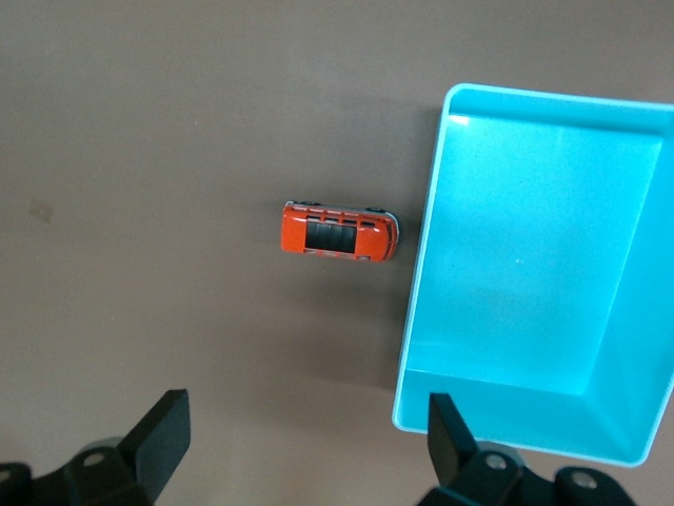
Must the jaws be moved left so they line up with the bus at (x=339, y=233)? No
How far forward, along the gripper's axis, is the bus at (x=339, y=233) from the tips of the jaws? Roughly 24.7 cm
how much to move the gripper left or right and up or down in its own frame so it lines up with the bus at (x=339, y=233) 1.3 cm right, 5.2 cm up
